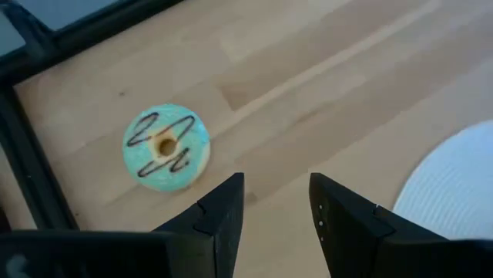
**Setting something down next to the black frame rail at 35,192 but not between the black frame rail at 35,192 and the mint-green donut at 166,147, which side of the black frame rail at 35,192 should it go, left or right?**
left

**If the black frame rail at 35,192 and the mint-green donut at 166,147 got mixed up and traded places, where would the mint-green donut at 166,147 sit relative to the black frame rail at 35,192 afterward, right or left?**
left

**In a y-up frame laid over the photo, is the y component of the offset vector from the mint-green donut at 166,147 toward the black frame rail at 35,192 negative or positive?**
negative

